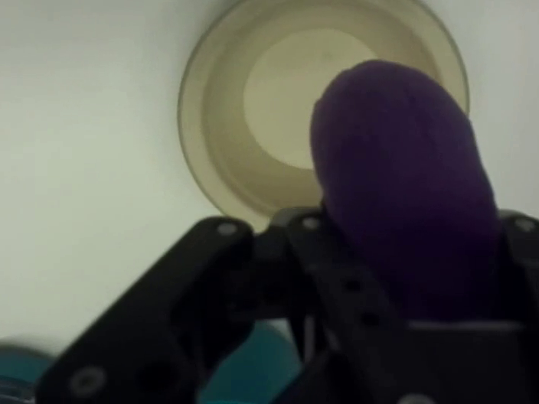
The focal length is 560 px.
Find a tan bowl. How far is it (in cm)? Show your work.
Pixel: (320, 22)
Endpoints: (186, 159), (427, 8)
Span in the image = √((427 − 186)² + (159 − 8)²) = 284 px
Physical span ≈ 15.7 cm
Distance = focal length × physical span ÷ span in the image = 560 × 15.7 ÷ 284 = 31.0 cm
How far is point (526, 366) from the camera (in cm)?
8.7
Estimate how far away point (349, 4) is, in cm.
30.4
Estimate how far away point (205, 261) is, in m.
0.111
